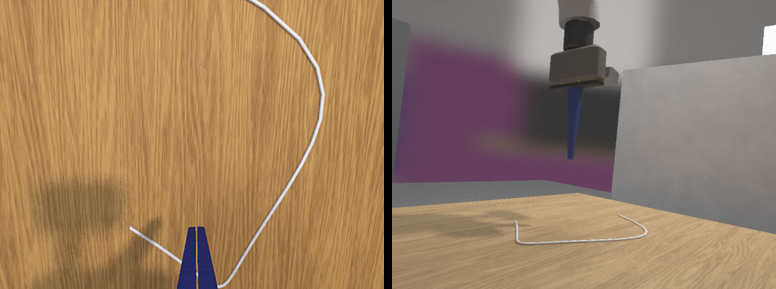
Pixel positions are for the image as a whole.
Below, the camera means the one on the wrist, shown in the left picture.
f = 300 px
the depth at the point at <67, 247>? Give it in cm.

About 28.0 cm.

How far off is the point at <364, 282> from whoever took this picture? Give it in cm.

Estimated at 30.4 cm.

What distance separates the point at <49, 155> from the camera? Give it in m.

Roughly 0.260 m.

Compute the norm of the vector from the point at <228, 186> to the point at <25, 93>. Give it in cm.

Estimated: 19.0 cm.

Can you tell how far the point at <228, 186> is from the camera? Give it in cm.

Its depth is about 27.4 cm.

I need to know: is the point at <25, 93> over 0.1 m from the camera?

Yes.

